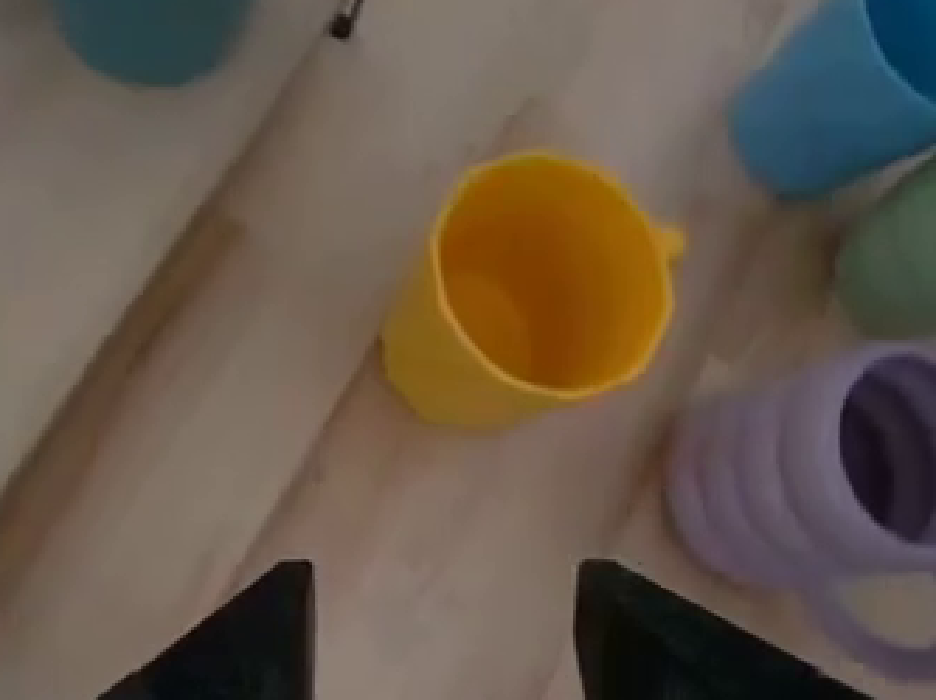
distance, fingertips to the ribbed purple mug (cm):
25.6
